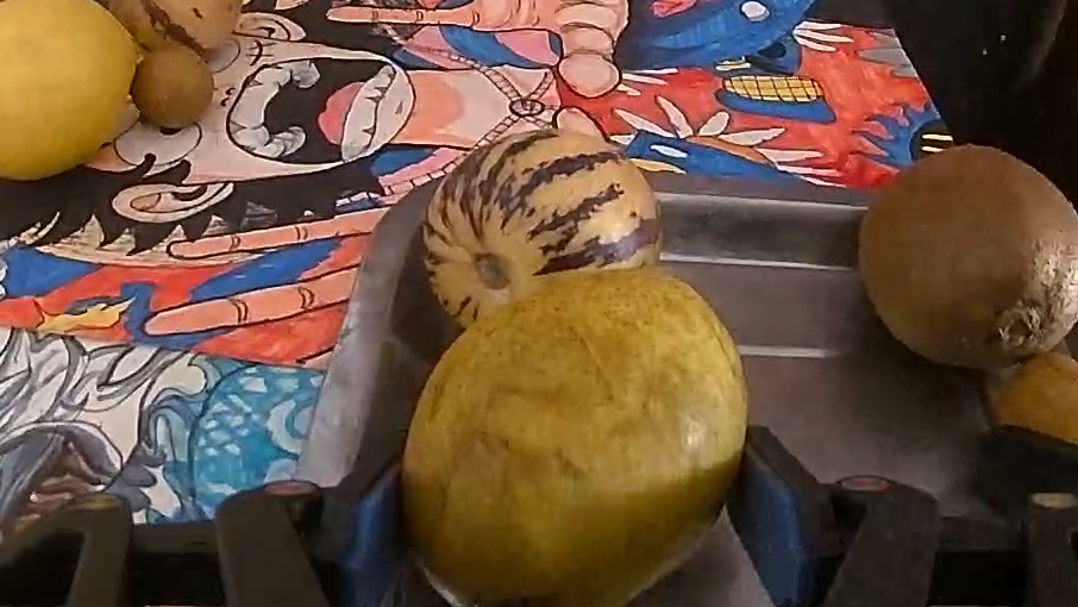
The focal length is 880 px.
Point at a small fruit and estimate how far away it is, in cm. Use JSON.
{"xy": [1052, 402], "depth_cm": 16.8}
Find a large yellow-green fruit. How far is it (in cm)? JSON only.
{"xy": [576, 456], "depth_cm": 11.5}
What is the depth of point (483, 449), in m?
0.117
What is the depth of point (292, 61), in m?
0.301
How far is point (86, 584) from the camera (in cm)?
7.2
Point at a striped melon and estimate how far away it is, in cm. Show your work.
Position in the image: (540, 224)
Endpoints: (424, 251), (645, 177)
Apparent span = √((645 - 424)² + (251 - 177)²) = 233 px
Real span ≈ 5.0 cm
Distance from the camera = focal length × real span / apparent span = 880 × 5.0 / 233 = 18.9 cm
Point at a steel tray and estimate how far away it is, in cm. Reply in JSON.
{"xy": [820, 349], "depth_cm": 20.9}
